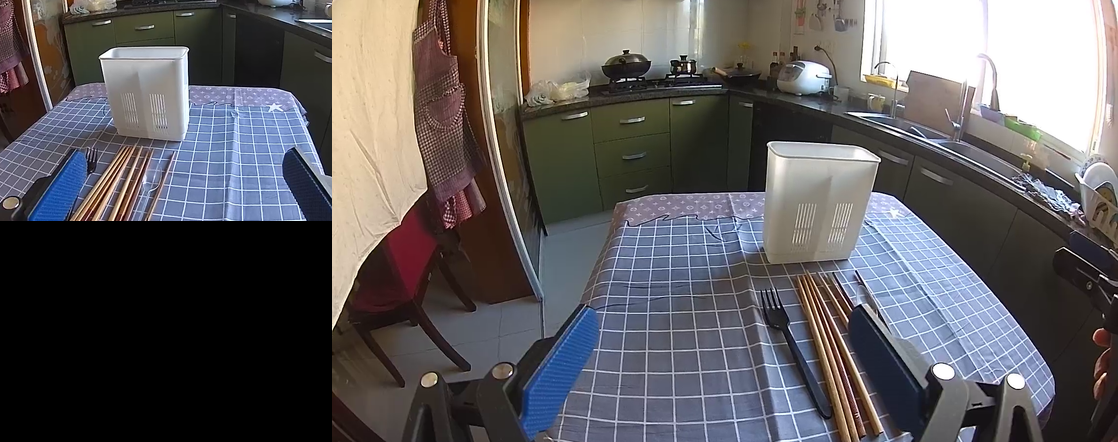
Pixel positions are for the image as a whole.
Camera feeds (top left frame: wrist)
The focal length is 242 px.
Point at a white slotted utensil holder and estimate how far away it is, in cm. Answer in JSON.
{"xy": [148, 93], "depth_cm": 38.9}
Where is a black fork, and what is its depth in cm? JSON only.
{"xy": [92, 160], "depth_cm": 38.2}
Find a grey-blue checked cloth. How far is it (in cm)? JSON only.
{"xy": [242, 180], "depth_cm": 32.8}
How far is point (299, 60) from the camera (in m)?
0.987
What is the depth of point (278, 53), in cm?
115.7
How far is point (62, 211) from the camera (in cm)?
8.1
